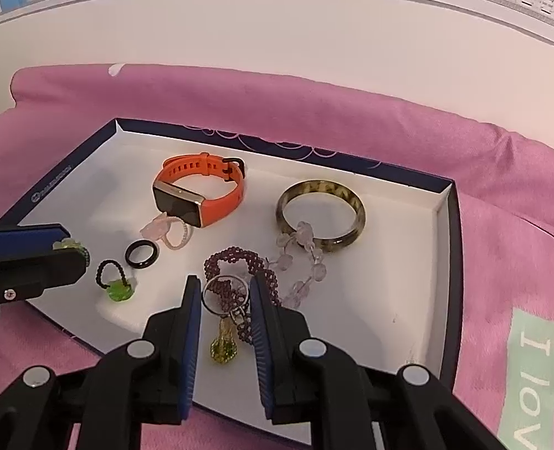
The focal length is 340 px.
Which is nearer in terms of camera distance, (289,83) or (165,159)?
(165,159)

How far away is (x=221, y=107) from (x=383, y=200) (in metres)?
0.192

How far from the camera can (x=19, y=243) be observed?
12.4cm

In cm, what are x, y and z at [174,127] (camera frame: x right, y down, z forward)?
(-8.7, -8.3, 27.2)

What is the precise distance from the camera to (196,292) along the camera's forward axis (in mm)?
109

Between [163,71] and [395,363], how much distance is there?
0.359m

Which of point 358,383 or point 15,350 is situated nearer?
point 358,383

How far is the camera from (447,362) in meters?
0.141

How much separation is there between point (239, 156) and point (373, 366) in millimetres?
183

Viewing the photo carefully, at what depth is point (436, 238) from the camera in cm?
22.3

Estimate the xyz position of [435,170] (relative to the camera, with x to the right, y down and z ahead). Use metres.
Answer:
(0.148, -0.047, 0.287)

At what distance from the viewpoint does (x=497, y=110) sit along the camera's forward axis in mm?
249

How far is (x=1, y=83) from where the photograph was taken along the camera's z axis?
49.7cm

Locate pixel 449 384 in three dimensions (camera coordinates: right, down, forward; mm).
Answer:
(81, 72, 128)

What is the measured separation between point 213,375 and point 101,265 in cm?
9.5

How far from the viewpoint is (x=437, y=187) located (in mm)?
227

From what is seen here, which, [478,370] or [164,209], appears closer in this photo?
[478,370]

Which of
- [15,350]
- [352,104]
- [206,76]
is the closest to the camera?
[15,350]

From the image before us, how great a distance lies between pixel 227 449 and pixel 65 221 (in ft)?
0.669

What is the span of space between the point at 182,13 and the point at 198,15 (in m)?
0.020

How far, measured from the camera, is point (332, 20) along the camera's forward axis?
0.257m

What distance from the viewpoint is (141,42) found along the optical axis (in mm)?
335

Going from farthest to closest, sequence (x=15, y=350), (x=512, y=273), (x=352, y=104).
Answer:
(x=352, y=104)
(x=512, y=273)
(x=15, y=350)
